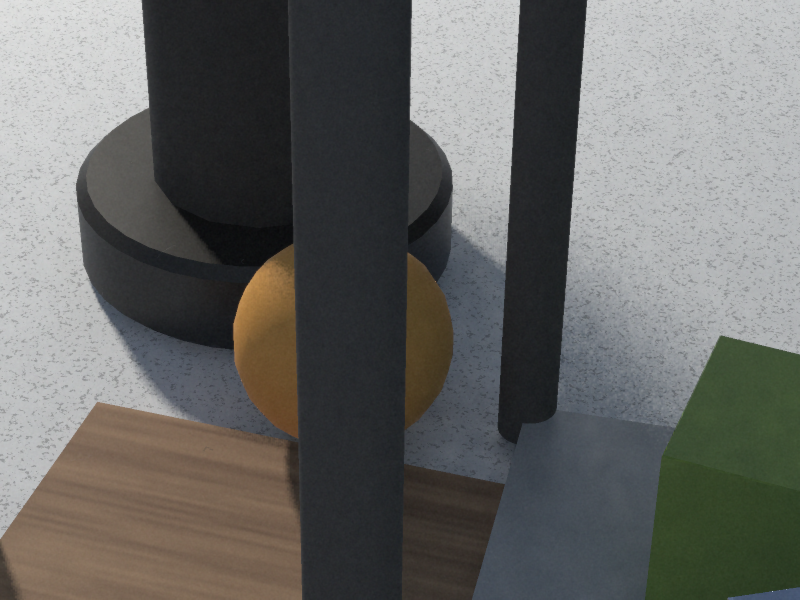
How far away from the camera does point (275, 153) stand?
641 millimetres

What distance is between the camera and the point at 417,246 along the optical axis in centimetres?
66.1

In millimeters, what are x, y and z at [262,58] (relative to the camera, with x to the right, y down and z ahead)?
(-45, -79, 620)

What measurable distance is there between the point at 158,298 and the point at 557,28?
191 mm

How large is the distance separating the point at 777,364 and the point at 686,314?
0.144 meters

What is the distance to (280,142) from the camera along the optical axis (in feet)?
2.097

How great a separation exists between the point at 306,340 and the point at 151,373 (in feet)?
1.104

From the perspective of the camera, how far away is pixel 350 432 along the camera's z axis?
32.3cm

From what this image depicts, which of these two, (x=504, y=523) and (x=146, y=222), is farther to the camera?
(x=146, y=222)

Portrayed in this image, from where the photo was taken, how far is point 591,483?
583 millimetres

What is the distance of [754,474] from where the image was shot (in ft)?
1.624

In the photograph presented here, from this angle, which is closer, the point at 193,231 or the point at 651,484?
the point at 651,484

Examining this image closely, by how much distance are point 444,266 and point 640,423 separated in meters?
0.115

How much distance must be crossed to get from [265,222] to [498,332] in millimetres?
90

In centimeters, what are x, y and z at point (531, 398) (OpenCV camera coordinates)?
(4.1, 3.1, 60.1)

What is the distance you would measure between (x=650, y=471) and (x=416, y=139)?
179mm

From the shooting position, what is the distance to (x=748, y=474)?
1.624ft

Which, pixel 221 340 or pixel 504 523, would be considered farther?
pixel 221 340

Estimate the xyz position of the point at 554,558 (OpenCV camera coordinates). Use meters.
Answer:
(0.045, 0.075, 0.555)

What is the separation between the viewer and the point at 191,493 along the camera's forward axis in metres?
0.591

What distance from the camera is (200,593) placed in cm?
55.4
